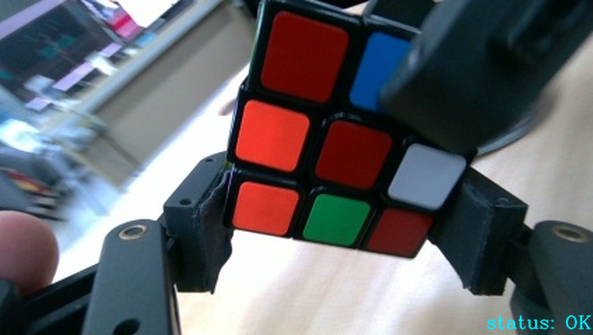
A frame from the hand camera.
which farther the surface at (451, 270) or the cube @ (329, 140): The surface at (451, 270).
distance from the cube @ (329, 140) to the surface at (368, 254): 12 centimeters.
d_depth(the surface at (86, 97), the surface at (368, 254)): 113 centimeters.
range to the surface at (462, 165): 9 centimeters.
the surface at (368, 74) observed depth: 8 centimeters.
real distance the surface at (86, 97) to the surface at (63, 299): 157 centimeters.
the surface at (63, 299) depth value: 6 centimeters.
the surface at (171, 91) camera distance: 156 centimeters.
